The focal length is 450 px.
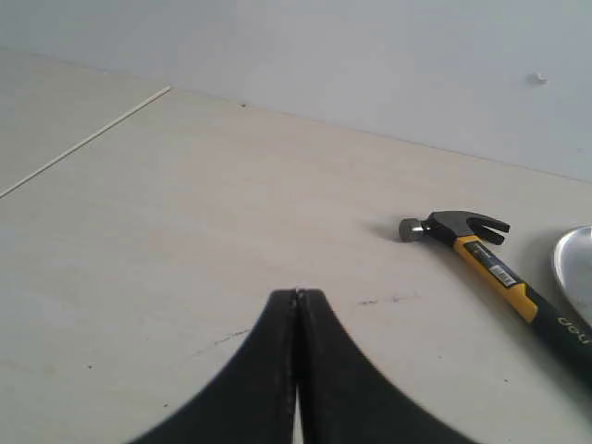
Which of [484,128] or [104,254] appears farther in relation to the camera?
[484,128]

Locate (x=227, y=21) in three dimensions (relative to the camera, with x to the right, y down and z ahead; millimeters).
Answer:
(-95, -254, 647)

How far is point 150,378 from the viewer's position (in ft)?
0.99

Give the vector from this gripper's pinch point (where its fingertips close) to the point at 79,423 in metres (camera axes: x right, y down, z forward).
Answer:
(-0.128, 0.099, 0.151)

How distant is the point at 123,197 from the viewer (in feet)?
1.52

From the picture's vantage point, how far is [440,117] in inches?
25.60

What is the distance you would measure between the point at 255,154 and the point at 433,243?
0.803 feet

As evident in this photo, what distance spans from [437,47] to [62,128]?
0.49 m

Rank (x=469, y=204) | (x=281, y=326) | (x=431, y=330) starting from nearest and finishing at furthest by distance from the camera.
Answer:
(x=281, y=326), (x=431, y=330), (x=469, y=204)

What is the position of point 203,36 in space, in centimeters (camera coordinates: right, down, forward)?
(-13.2, -24.0, 66.7)

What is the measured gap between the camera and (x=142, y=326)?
334 mm

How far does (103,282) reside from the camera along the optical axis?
365 millimetres

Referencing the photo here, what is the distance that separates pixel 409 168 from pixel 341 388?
0.56 meters

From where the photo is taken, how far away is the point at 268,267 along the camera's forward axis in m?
0.41

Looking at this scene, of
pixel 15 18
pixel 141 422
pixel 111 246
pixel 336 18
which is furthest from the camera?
pixel 15 18

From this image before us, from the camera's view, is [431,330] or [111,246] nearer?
[431,330]

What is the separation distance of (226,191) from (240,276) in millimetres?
135

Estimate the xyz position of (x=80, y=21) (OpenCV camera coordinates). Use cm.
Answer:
(-32.7, -27.5, 70.3)

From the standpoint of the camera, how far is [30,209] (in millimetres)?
428

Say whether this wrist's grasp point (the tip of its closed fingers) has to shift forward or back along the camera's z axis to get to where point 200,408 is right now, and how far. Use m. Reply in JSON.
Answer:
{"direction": "back", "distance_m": 0.053}

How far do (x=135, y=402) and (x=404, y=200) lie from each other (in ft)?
1.20

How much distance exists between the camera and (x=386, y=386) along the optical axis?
0.245 feet

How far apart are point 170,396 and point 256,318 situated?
86mm

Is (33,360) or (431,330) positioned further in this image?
(431,330)

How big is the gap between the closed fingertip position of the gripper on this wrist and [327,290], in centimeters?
27.6

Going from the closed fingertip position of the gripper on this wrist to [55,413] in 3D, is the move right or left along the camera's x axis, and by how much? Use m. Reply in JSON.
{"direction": "left", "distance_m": 0.144}

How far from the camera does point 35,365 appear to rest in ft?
0.97
